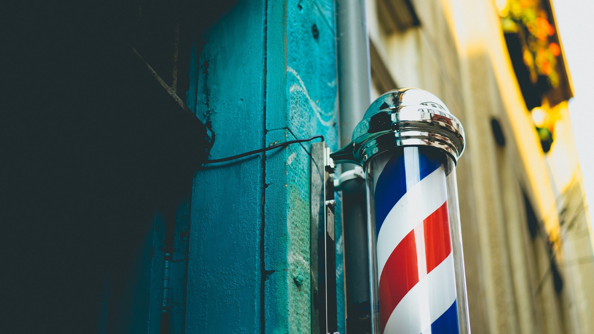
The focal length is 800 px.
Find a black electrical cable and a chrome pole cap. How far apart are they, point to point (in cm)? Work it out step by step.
Black electrical cable: pixel (263, 150), depth ~ 151.6 cm
Chrome pole cap: pixel (404, 127), depth ~ 141.1 cm
Difference across the image ~ 25.6 cm
Depth difference = 151.6 - 141.1 = 10.5 cm
Total distance = sqrt(difference across the image**2 + depth difference**2) = sqrt(25.6**2 + 10.5**2) = 27.7 cm
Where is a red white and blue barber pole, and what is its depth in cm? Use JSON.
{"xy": [413, 213], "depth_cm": 136.6}
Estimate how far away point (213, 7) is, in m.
1.714
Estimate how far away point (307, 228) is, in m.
1.538
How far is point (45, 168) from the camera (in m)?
1.360
